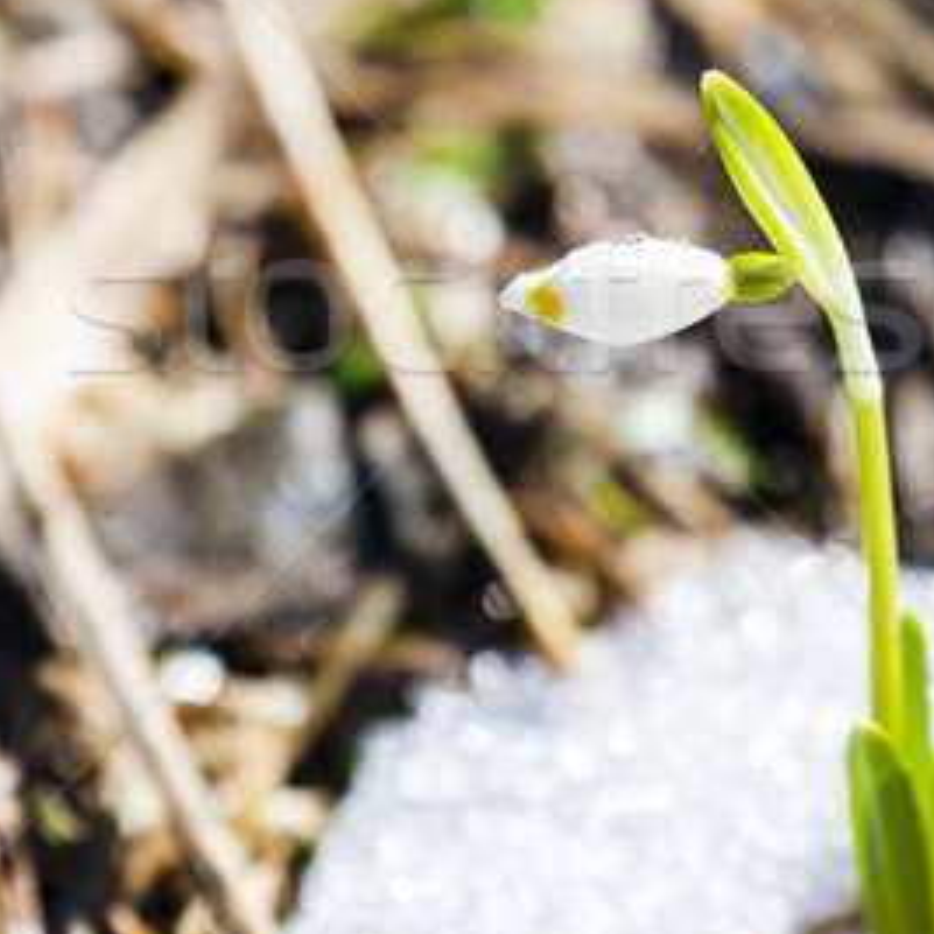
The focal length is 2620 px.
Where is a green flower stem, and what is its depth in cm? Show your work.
Location: (879, 561)
Edge pixels: (872, 397), (890, 736)
Apparent size = √((890 − 872)² + (736 − 397)²) = 339 px
Physical size ≈ 3.2 cm
Depth = focal length × physical size / apparent size = 2620 × 3.2 / 339 = 24.7 cm
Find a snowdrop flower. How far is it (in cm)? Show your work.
Location: (627, 288)
Edge pixels: (501, 299), (785, 281)
Apparent size = √((785 − 501)² + (299 − 281)²) = 285 px
Physical size ≈ 2.6 cm
Depth = focal length × physical size / apparent size = 2620 × 2.6 / 285 = 23.9 cm
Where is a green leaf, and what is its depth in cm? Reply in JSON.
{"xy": [897, 886], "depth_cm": 25.1}
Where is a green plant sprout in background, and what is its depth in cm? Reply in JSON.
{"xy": [893, 746], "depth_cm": 24.8}
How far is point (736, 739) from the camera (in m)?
0.305
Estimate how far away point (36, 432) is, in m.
0.340
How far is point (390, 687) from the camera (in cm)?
32.3
